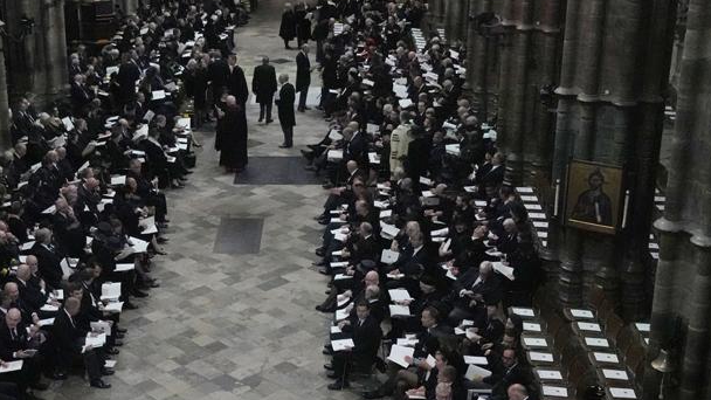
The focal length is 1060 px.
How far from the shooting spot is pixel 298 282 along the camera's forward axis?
673 inches

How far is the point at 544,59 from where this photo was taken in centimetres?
1897

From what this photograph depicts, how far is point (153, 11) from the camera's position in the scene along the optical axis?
3347cm

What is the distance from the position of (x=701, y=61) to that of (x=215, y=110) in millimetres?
16260

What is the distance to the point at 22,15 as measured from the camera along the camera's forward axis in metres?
23.2

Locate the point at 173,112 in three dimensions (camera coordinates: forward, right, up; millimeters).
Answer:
(22959, -3990, 1914)

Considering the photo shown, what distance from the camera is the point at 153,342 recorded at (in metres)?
15.0

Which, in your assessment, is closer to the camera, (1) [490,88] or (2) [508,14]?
(2) [508,14]

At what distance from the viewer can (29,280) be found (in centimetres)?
1428

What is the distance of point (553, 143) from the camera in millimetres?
18272

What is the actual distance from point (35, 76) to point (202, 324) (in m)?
10.8

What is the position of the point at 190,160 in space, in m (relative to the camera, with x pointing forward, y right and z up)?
(22.34, -3.52, 0.83)

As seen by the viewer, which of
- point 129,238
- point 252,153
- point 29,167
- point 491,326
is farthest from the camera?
point 252,153

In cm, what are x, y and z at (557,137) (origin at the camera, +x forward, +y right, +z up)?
(1560, 286, 90)

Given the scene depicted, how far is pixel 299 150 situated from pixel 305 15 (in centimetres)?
1026

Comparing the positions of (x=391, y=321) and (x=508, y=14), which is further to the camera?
(x=508, y=14)

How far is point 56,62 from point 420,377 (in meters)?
14.8

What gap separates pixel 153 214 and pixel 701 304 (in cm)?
1052

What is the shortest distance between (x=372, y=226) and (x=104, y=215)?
14.4ft

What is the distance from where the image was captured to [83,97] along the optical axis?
23.7m

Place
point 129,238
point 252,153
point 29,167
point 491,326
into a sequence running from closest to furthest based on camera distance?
point 491,326 → point 129,238 → point 29,167 → point 252,153

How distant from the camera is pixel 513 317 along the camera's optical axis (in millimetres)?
13627
